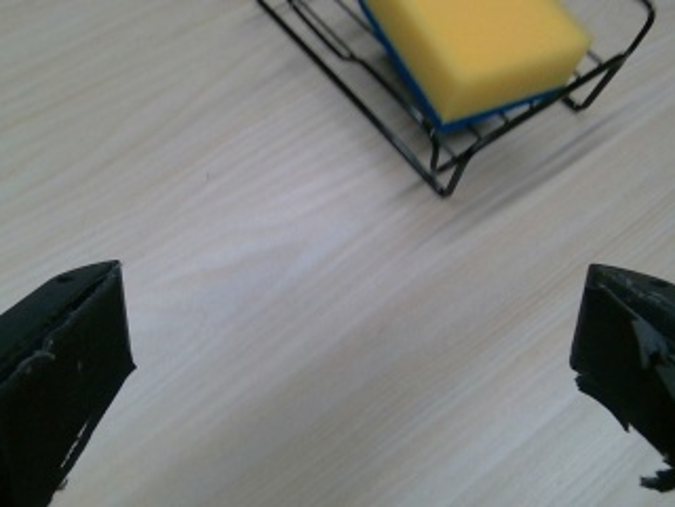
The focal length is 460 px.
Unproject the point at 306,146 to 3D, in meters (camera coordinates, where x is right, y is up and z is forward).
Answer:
(-0.019, 0.063, 0.272)

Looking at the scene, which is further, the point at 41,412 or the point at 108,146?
the point at 108,146

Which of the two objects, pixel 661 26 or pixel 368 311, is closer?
pixel 368 311

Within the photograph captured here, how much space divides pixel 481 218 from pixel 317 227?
8.8cm

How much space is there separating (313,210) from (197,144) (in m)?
0.09

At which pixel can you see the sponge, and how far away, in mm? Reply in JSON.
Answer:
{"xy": [477, 49], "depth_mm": 208}

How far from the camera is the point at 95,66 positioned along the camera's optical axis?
0.968 feet

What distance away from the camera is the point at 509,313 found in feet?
0.75

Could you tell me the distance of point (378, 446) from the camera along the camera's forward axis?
0.20 meters

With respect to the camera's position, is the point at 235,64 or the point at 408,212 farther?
the point at 235,64

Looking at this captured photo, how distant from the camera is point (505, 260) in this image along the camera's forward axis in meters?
0.24

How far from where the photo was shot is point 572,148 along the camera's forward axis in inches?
10.78

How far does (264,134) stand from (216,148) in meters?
0.03

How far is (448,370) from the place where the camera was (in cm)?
21.5

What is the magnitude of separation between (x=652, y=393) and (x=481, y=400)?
145 mm

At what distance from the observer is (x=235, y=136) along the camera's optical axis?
0.904 feet

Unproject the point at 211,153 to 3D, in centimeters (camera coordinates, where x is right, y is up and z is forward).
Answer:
(-7.5, 6.0, 27.0)

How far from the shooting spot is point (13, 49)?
0.989ft
